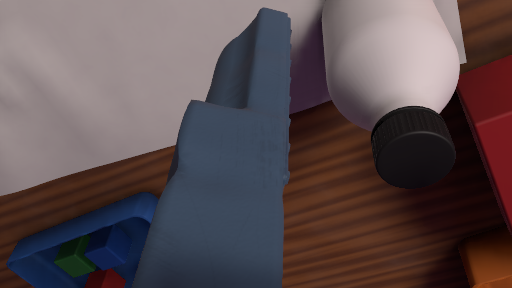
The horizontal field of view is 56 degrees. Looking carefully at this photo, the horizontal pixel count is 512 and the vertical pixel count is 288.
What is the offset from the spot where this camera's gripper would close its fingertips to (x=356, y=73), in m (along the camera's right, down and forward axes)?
(0.040, -0.008, 0.078)

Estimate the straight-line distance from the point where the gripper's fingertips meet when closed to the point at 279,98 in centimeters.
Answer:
4.7

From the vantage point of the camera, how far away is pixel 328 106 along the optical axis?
351 mm

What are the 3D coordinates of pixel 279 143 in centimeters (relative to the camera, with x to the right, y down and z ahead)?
(0.4, 0.0, 9.0)

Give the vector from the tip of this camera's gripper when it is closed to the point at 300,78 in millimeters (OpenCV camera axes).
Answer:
(24, -20, 186)

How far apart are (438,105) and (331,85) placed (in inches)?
2.07

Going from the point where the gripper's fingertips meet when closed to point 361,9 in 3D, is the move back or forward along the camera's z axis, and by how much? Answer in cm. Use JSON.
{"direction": "forward", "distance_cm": 9.4}

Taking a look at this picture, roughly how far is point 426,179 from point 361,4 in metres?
0.099

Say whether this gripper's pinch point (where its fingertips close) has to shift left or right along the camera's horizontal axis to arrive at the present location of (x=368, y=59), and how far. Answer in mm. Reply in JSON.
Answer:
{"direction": "right", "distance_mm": 45}

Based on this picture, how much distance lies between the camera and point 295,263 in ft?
1.555

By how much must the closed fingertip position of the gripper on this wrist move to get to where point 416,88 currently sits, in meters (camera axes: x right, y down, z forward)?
(0.064, 0.001, 0.063)

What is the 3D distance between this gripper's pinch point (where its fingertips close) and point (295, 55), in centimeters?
18.0

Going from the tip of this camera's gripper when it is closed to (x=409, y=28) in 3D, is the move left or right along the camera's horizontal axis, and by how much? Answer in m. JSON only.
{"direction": "right", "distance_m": 0.063}

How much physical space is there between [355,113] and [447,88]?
4.4 centimetres

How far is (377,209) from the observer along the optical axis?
417mm

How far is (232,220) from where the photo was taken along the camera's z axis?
73 millimetres

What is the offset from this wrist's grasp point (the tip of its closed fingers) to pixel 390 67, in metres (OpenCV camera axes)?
(0.053, -0.009, 0.068)

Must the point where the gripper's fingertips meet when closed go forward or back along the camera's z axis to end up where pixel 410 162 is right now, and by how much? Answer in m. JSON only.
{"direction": "forward", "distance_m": 0.048}

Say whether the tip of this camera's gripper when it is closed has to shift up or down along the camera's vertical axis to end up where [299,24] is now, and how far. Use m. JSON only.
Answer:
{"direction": "up", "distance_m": 0.052}

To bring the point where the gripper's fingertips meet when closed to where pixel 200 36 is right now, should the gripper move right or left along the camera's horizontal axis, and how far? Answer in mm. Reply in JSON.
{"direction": "left", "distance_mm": 44}
